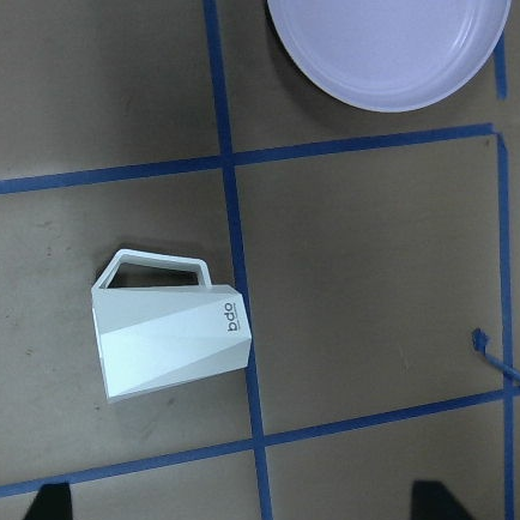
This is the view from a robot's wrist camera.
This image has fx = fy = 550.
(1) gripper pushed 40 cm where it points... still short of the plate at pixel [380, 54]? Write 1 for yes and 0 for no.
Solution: 0
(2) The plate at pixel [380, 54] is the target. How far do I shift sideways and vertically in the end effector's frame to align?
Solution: Right: 12.8 cm and up: 21.2 cm.
